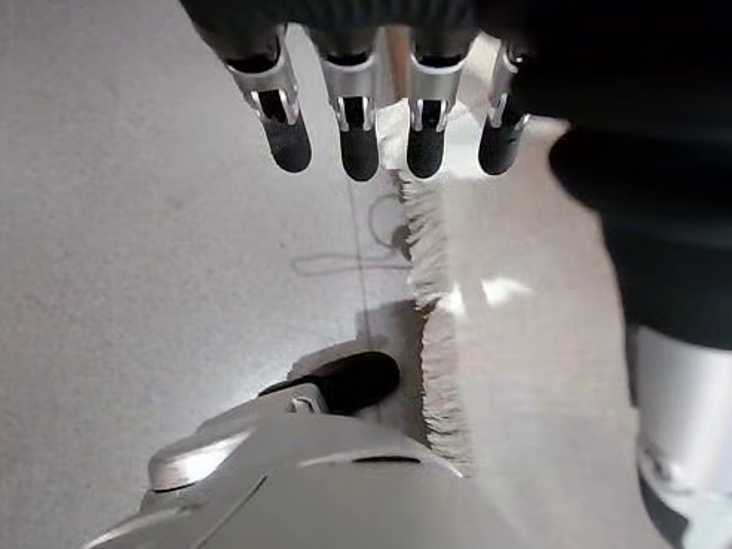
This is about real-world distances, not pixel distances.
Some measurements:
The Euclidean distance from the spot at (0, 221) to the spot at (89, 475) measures 35.1 cm.
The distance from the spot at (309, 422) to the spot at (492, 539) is 11.3 cm.
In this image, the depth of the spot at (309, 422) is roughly 22.2 cm.
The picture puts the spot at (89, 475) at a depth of 57.5 cm.
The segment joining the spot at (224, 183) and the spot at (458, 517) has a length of 57.9 cm.
